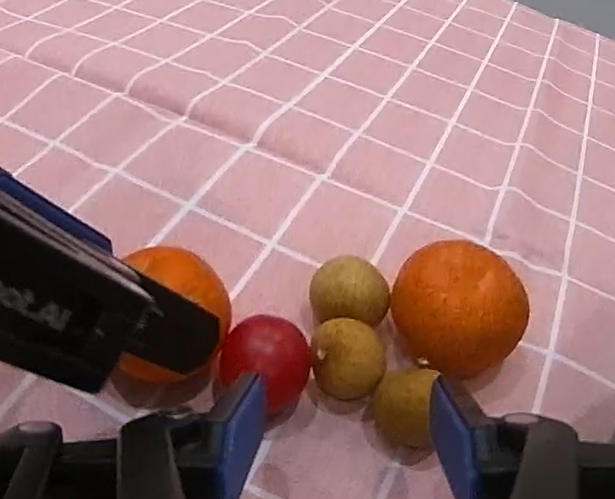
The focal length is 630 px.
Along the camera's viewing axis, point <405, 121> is 0.33 m out.
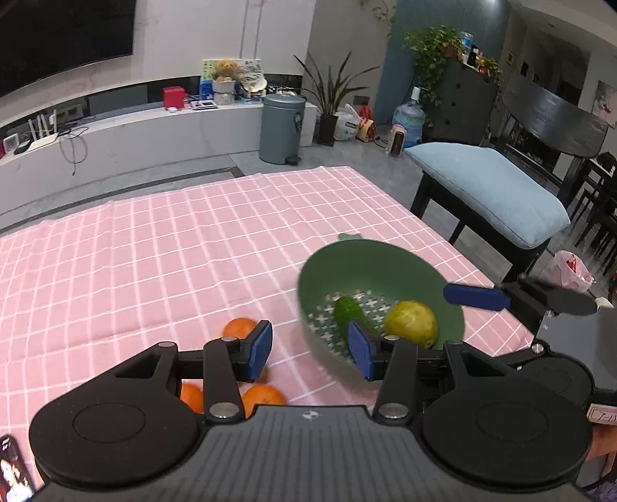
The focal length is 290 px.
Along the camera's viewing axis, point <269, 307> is 0.36 m out.
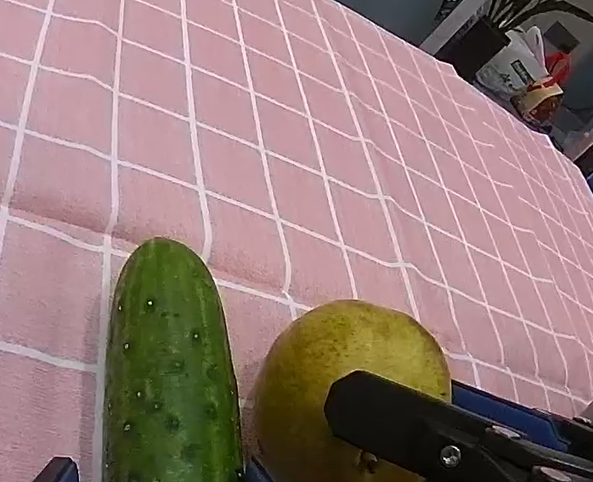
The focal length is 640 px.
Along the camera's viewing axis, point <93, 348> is 0.19 m out.
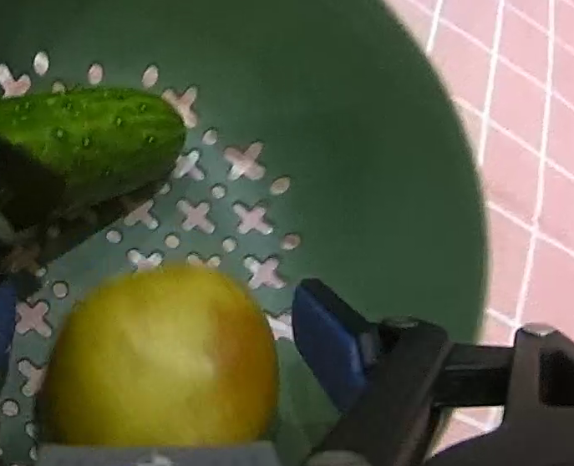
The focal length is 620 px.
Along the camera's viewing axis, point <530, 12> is 0.34 m out.
